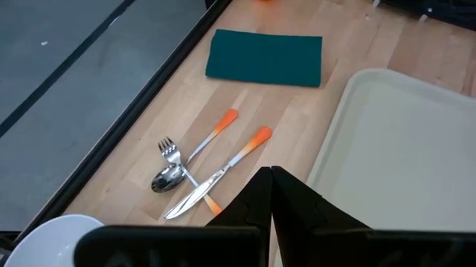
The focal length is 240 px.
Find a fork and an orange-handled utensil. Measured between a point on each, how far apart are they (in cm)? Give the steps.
Fork: pixel (167, 147), depth ≈ 42.9 cm
Orange-handled utensil: pixel (262, 136), depth ≈ 43.8 cm
Offset across the image ≈ 17.0 cm
Depth offset = 43.8 − 42.9 = 0.9 cm
Distance = √(offset across the image² + depth offset²) = √(17.0² + 0.9²) = 17.0 cm
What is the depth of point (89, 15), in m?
1.823
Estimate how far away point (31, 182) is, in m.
1.288
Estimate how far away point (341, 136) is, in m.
0.437
